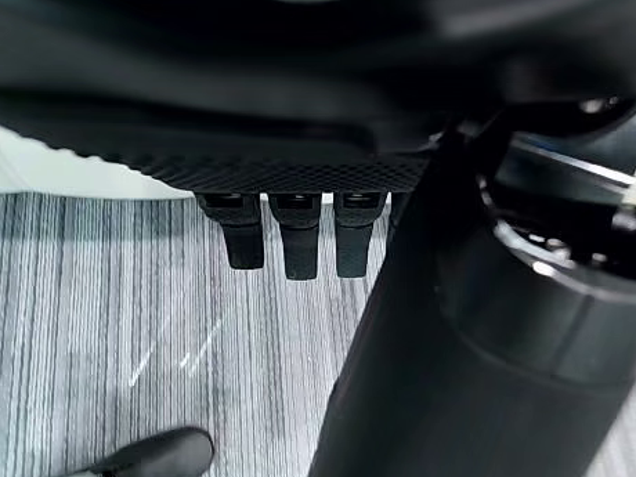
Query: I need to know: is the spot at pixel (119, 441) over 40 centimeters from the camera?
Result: yes
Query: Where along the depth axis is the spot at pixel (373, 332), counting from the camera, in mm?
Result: ~82 millimeters
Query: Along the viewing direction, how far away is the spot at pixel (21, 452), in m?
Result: ~0.560 meters
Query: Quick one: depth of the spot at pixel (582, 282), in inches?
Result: ~2.1 inches
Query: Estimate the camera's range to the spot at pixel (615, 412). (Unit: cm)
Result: ~6.4 centimeters
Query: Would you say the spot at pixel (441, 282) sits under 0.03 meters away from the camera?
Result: no
